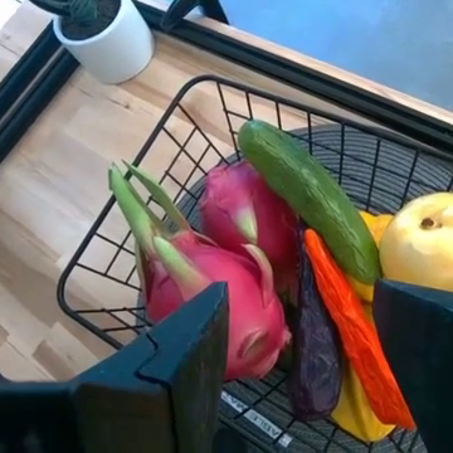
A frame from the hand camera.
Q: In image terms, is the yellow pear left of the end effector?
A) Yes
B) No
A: B)
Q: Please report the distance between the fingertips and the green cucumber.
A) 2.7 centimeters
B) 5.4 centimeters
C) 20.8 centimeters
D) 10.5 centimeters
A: C)
